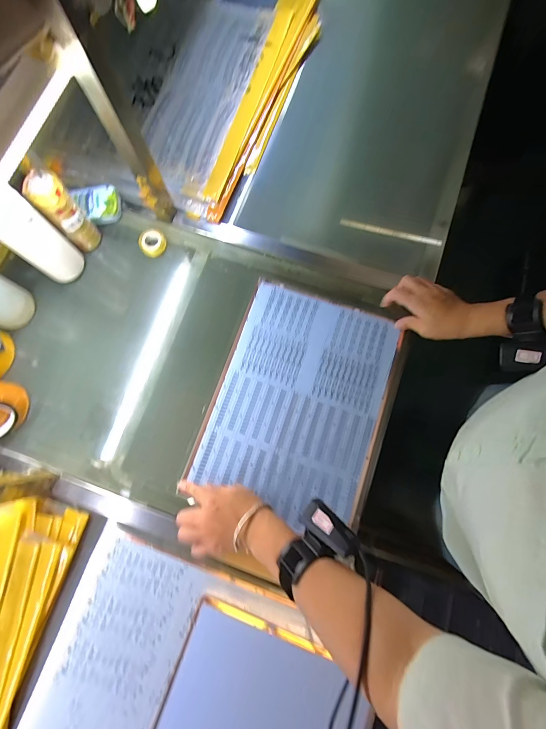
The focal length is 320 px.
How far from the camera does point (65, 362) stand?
626 mm

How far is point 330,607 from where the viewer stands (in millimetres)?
322

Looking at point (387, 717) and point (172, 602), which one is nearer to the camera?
point (387, 717)

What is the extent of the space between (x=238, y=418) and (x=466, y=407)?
1.561ft

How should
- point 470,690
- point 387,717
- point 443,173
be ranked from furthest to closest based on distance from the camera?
1. point 443,173
2. point 387,717
3. point 470,690

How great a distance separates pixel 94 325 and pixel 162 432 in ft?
0.892

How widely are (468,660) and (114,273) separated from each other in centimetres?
71.6

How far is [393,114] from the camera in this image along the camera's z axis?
0.392 metres

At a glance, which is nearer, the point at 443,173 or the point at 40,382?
the point at 443,173

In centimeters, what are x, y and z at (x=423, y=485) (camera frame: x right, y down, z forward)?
(34.6, 27.7, 74.4)

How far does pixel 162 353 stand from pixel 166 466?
18.5cm

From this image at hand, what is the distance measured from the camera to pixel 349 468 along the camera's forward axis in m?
0.500

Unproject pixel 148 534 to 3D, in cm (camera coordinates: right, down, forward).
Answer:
(-18.6, 25.4, 48.3)

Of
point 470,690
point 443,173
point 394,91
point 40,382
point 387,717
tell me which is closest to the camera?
point 470,690

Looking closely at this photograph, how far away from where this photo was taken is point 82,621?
458 millimetres

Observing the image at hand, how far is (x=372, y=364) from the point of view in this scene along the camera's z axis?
21.32 inches

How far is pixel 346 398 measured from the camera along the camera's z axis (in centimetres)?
52.8

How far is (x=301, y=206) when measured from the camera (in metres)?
0.666

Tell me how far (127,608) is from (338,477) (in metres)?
0.356

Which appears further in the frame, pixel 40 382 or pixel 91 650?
pixel 40 382

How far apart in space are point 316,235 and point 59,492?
0.689m

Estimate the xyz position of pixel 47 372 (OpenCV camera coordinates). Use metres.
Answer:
(-0.426, 0.014, 0.612)

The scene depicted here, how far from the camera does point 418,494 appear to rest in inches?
29.30
